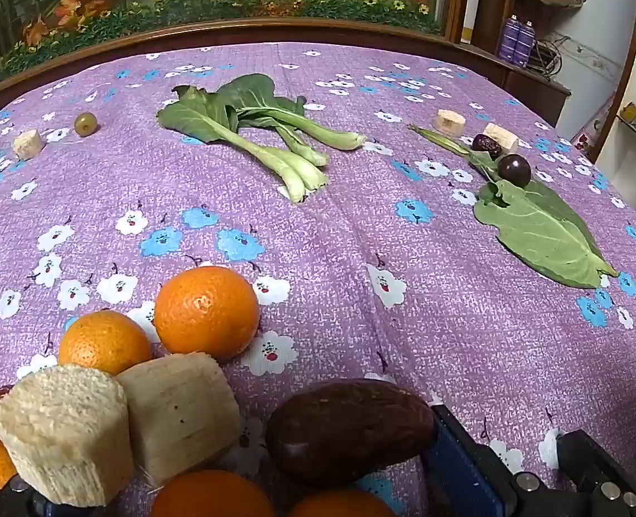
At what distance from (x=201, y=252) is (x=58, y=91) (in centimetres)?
47.0

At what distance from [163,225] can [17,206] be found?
0.138 meters

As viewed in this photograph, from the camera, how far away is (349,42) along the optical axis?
104.8cm

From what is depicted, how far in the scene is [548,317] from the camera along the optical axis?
15.1cm

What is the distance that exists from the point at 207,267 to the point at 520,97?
1.524 metres

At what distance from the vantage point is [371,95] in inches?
13.41

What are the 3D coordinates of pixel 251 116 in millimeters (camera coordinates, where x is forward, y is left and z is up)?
(250, 49, 112)

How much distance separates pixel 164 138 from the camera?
233mm

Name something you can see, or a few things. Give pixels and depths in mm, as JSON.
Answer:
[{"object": "green grape", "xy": [86, 124], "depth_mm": 243}, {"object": "dark brown oblong fruit", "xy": [349, 430], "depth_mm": 78}]

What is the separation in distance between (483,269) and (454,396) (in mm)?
77

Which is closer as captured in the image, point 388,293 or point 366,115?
point 388,293

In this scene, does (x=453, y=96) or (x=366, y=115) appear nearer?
(x=366, y=115)

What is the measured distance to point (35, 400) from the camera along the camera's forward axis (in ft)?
0.172

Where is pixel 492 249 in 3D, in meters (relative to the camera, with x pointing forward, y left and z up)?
(0.181, -0.102, 0.008)

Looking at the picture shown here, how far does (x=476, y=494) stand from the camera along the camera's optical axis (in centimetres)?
6.4

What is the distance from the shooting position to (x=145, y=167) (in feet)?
0.667

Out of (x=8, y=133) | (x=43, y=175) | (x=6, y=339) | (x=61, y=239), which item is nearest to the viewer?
(x=6, y=339)

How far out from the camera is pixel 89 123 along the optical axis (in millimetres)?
245
